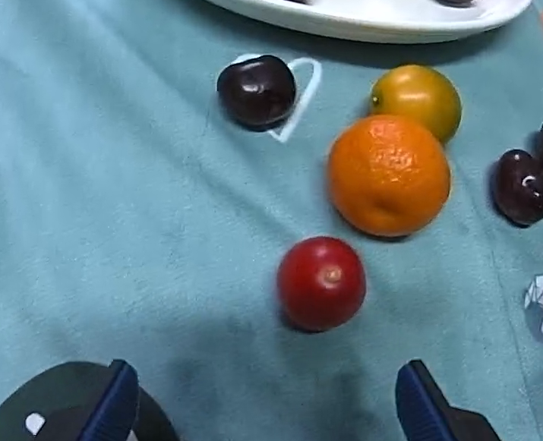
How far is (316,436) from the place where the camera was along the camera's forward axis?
146 millimetres

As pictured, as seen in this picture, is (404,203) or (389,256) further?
(389,256)

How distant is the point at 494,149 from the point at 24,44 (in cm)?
24.1

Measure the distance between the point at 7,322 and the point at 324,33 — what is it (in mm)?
179

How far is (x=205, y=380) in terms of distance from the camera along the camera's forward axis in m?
0.151

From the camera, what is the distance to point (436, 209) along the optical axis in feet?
0.529

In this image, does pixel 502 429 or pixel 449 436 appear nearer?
pixel 449 436

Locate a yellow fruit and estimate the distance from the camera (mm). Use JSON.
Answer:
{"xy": [418, 102], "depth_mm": 174}

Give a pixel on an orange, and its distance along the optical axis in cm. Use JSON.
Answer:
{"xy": [389, 174], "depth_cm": 15.2}

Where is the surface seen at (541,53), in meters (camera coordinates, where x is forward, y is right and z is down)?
(0.240, 0.166, -0.105)

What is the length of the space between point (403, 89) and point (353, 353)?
10.4 cm

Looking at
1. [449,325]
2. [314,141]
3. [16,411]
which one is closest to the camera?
[16,411]

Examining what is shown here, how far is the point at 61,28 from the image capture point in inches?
8.26

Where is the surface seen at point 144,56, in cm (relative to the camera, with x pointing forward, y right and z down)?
(20.4, -5.9, -7.8)

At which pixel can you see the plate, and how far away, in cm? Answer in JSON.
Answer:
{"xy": [402, 7], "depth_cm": 23.4}

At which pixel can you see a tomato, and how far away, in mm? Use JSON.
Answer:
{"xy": [320, 284], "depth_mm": 143}

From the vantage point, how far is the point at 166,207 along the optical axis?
0.176 meters

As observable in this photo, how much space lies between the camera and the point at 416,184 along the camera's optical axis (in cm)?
15.3

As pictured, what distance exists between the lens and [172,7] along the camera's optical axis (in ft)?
0.733

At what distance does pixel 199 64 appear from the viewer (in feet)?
0.681

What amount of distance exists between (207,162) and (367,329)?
0.291 feet
